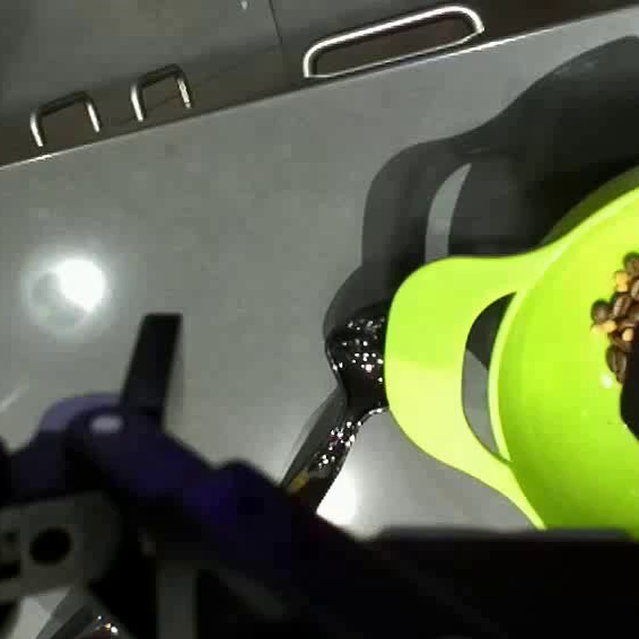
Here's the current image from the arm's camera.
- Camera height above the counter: 36.5 centimeters.
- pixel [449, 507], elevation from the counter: 0.0 centimeters.
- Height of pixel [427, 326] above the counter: 8.1 centimeters.
